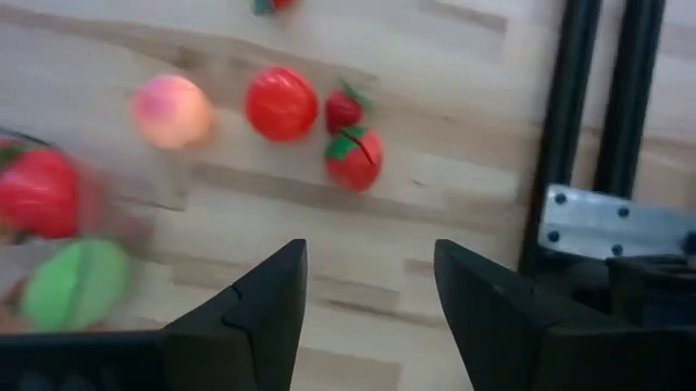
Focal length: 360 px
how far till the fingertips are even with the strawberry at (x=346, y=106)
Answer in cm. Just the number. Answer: 17.6
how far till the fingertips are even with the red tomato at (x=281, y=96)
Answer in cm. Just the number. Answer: 16.5
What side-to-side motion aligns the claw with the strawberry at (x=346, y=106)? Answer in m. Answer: left: 0.010
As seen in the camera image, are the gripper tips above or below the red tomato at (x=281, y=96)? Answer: below
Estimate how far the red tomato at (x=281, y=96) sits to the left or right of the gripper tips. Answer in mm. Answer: left: 57
